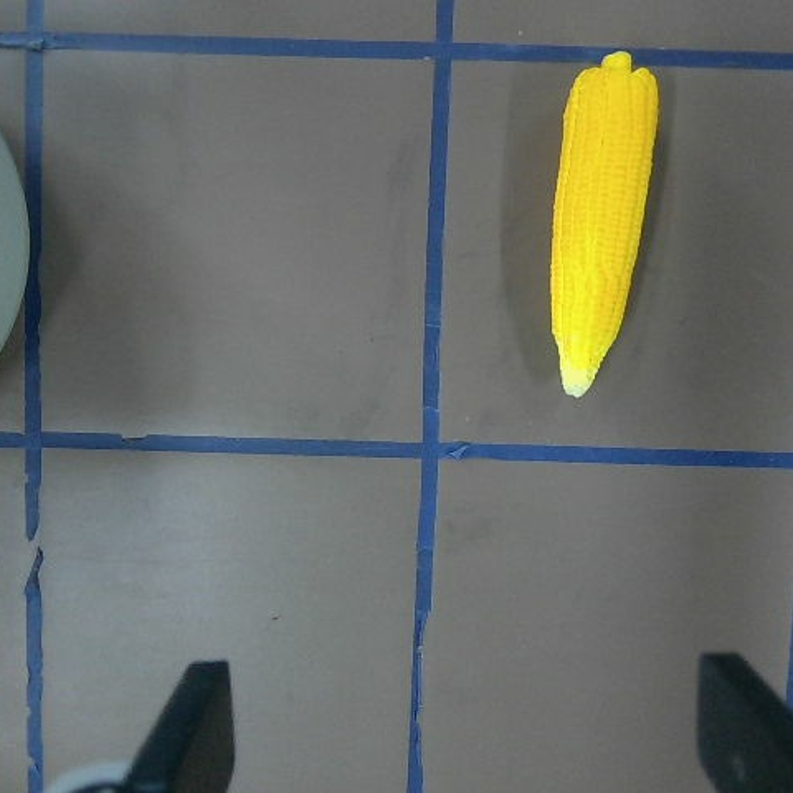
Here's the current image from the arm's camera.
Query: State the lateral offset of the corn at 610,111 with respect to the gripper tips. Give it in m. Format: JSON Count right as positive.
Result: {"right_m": 0.095}
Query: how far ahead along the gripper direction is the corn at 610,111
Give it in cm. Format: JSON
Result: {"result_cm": 26.7}
